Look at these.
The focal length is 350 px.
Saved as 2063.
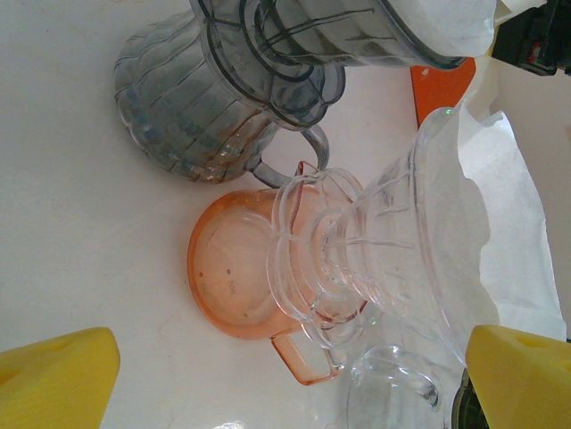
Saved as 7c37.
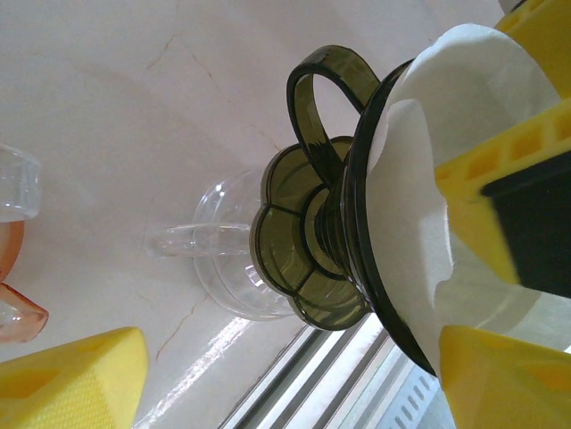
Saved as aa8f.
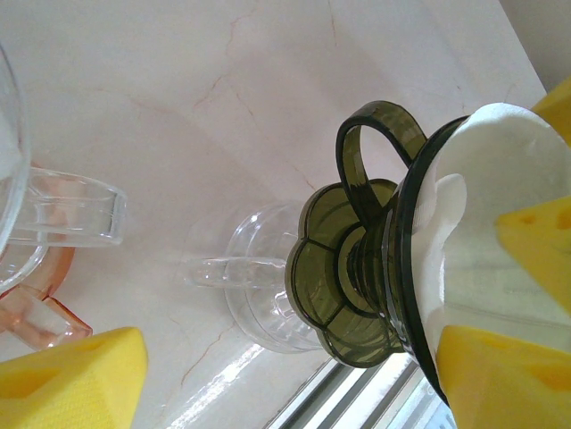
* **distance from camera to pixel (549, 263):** 0.106 m
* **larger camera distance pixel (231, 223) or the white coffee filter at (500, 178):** Pixel (231, 223)
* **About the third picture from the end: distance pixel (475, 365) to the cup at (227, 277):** 0.178 m
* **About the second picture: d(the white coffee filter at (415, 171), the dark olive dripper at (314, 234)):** 0.084 m
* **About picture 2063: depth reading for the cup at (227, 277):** 0.245 m
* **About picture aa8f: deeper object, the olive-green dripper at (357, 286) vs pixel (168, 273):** Pixel (168, 273)
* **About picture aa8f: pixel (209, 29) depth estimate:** 0.273 m
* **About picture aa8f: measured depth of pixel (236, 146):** 0.267 m
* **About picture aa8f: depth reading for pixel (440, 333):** 0.096 m
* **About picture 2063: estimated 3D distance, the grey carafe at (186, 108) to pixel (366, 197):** 0.107 m
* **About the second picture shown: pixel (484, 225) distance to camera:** 0.093 m
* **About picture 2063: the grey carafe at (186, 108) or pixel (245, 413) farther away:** Pixel (245, 413)
